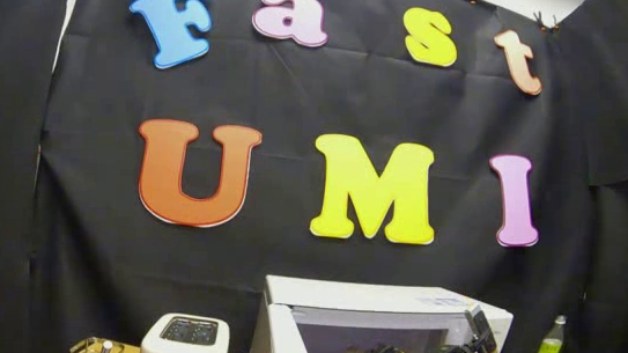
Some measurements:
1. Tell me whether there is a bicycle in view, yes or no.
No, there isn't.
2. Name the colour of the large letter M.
The letter M is yellow.
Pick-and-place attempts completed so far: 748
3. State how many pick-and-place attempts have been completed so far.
So far, 748 pick-and-place attempts have been completed.
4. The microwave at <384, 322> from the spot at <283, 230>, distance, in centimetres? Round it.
Roughly 48 cm.
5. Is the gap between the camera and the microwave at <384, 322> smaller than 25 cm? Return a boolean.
False
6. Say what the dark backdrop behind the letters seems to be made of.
The backdrop seems to be made of fabric.
